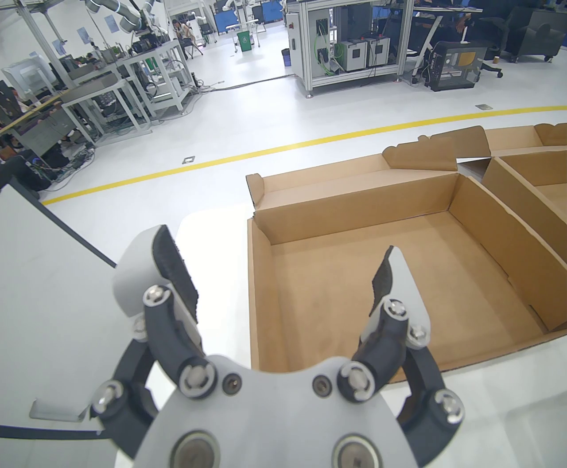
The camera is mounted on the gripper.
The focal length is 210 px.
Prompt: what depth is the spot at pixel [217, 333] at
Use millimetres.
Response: Approx. 278 mm.

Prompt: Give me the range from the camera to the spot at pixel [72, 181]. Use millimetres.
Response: Approx. 2468 mm.

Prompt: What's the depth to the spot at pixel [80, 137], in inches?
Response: Approx. 128.8 in.

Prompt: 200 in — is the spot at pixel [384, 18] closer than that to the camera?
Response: Yes.

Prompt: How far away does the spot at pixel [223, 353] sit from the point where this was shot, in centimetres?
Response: Approx. 26.0 cm.

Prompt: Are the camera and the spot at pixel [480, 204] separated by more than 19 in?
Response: No.

